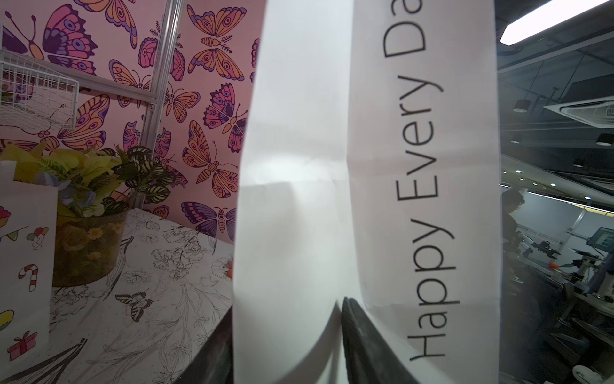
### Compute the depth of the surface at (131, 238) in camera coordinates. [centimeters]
approx. 66 cm

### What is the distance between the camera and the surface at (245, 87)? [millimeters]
approx. 743 mm

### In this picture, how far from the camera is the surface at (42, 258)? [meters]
approx. 0.32 m

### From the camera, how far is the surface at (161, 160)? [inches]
approx. 32 in

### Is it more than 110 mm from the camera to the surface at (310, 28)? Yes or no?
no

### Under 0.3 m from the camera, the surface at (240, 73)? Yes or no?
no

